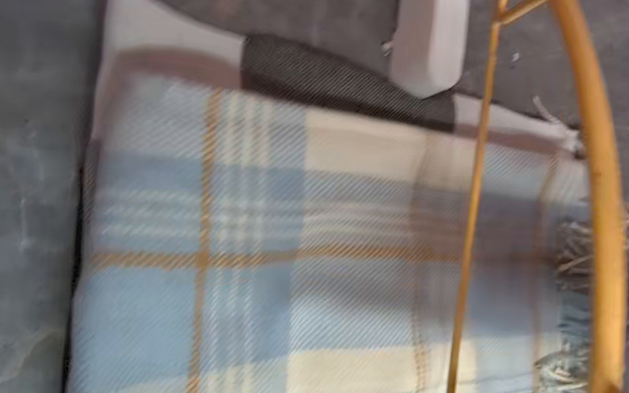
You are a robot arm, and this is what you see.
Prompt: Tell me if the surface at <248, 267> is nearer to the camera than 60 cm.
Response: yes

